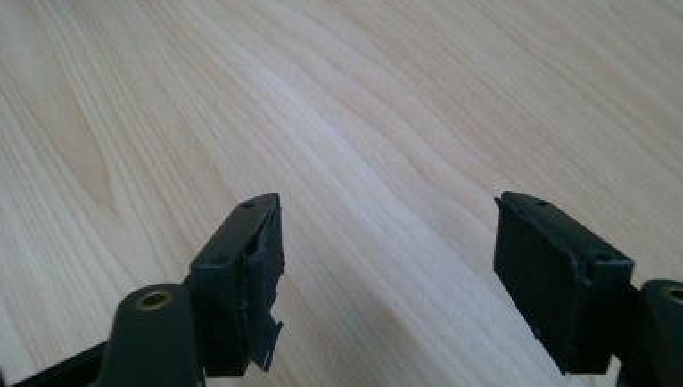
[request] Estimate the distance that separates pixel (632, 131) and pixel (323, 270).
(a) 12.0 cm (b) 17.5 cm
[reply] b
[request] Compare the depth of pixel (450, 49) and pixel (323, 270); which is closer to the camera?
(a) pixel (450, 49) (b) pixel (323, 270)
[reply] b
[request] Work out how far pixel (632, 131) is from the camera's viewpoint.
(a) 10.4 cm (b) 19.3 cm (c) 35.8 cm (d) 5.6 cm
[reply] b
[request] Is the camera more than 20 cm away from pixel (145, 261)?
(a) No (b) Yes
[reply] a
